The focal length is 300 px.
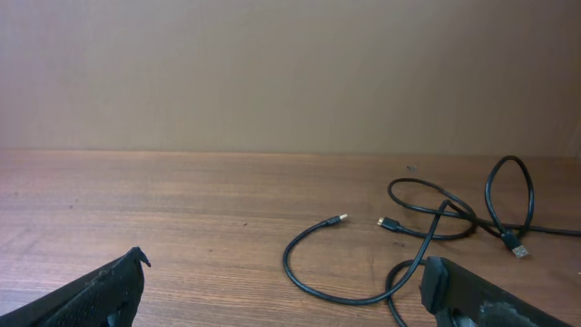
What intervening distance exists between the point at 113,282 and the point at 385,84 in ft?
1.866

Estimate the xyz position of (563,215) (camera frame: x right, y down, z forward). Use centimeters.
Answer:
(39.3, 7.5, 41.6)

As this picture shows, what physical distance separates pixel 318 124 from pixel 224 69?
0.716 ft

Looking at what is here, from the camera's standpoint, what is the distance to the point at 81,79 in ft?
2.044

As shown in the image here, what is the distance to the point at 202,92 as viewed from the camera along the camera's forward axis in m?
0.607

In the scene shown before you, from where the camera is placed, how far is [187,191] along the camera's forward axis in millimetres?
505

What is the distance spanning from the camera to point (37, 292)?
320mm

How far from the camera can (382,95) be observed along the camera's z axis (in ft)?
1.881

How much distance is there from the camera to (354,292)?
30.8 centimetres

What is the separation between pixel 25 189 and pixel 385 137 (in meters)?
0.689

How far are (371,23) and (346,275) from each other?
16.88 inches

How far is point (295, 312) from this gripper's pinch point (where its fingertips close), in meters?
0.225

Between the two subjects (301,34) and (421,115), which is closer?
(301,34)

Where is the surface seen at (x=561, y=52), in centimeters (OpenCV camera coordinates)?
(47.6, -19.2, 50.7)

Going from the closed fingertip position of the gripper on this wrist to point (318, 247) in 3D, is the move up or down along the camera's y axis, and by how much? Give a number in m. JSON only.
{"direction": "down", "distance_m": 0.072}

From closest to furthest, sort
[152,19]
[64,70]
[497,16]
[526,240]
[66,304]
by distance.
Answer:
[66,304], [526,240], [497,16], [152,19], [64,70]

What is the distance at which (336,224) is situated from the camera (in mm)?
414

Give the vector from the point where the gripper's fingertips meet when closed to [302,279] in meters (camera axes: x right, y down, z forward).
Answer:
(0.017, 0.095, 0.232)

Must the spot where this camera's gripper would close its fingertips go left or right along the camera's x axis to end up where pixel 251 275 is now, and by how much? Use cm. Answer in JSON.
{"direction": "left", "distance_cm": 4.0}

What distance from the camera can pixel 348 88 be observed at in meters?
0.574

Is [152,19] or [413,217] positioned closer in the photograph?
[413,217]

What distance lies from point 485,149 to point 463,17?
26.3 cm

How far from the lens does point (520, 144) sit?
58.5 cm

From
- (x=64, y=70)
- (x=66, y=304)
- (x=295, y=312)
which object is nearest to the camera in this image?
(x=66, y=304)

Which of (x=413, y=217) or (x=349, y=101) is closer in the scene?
(x=413, y=217)

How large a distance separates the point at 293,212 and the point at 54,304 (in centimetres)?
38.9

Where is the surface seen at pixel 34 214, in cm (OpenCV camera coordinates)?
(-39.6, 8.1, 45.5)
